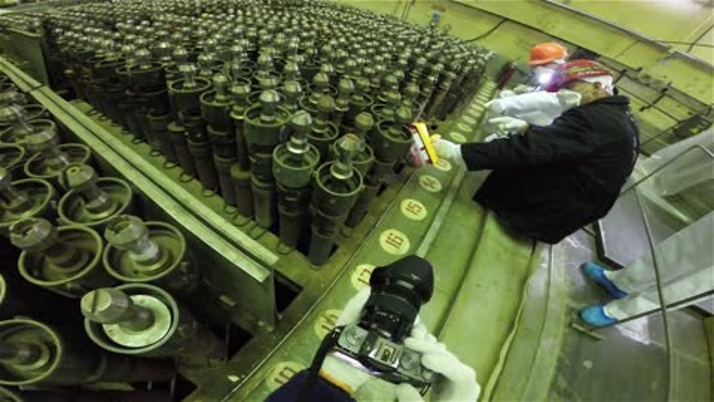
**Question:** How long is the safety helmet at [577, 73] from one end to the other?
A) 52cm B) 112cm C) 24cm D) 244cm
**Answer:** C)

**Question:** The blue shoe cover at [601, 279] and the safety helmet at [577, 73]: which is further from the camera?
A) the blue shoe cover B) the safety helmet
**Answer:** A)

**Question:** Sanity check: how long is the blue shoe cover at [601, 279] really?
A) 4cm B) 8cm C) 14cm D) 27cm
**Answer:** D)

